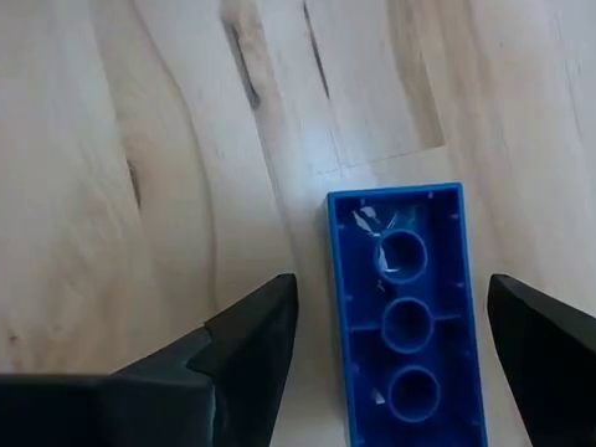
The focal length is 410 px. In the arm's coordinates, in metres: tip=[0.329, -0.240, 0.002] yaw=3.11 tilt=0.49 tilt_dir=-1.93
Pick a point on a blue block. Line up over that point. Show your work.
Blue block: pixel (396, 225)
Going straight down, the gripper lands at: (389, 296)
Gap right in the image ≈ -0.002 m
Gap up in the image ≈ 0.018 m
Image right, in the arm's axes = (cos(yaw), sin(yaw)) = (cos(3.11), sin(3.11)) = (-1.000, 0.032)
Image up, in the arm's axes = (-sin(yaw), cos(yaw)) = (-0.032, -1.000)
Move = gap right × image right + gap up × image up = -0.002 × (-1.000, 0.032) + 0.018 × (-0.032, -1.000) = (0.001, -0.018) m
New position = tip + move = (0.329, -0.240) + (0.001, -0.018) = (0.330, -0.258) m
Distance to move = √(0.001² + (-0.018)²) = 0.018 m
Lined up before the move (within 0.02 m)? 0.018 < 0.02, so yes
